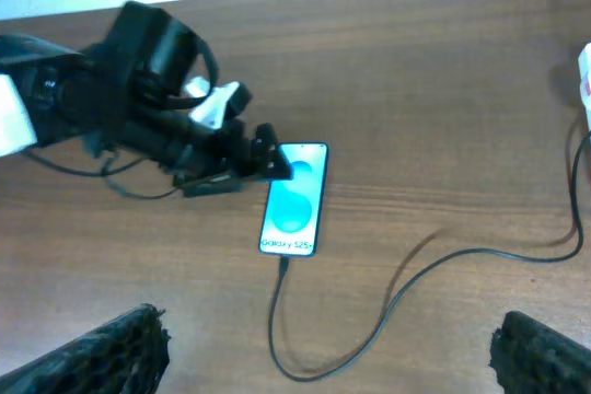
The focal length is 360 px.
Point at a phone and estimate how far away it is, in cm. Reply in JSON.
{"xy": [293, 206], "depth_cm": 46.6}
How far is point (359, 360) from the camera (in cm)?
39.6
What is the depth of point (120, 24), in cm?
29.8
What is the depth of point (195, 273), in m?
0.471
